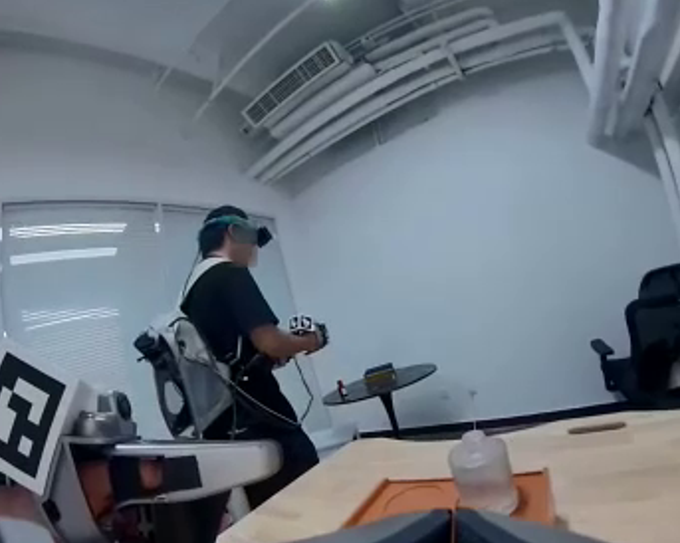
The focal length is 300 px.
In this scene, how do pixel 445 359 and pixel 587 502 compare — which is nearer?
pixel 587 502

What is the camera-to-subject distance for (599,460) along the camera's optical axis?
27.7 cm

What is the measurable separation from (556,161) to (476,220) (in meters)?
0.71

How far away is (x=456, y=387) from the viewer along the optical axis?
210.8cm

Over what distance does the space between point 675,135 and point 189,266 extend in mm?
3163

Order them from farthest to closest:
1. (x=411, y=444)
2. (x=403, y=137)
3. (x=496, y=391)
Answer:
(x=403, y=137), (x=496, y=391), (x=411, y=444)

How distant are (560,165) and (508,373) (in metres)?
1.57

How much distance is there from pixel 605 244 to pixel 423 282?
137.7 centimetres

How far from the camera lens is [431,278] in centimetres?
229.6

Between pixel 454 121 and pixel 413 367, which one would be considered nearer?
pixel 413 367

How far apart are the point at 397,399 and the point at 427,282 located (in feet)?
3.50

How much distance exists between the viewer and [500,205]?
198.7 centimetres

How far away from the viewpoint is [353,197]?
281.5 centimetres

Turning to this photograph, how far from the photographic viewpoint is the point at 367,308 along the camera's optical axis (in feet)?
8.71

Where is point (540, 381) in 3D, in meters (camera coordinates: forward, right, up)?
(1.692, 1.396, -0.737)

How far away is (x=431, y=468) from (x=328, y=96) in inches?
98.58

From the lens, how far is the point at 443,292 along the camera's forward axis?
2227 millimetres

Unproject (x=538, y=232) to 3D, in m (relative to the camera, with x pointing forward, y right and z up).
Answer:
(1.799, 1.309, 0.340)

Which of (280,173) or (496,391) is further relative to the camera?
(280,173)

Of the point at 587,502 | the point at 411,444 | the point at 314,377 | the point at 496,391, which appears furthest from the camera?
the point at 314,377

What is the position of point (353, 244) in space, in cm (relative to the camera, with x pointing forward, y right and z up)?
(278.2, 11.8, 23.7)

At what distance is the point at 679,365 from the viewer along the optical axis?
0.73 m

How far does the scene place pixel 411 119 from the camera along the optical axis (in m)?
2.52
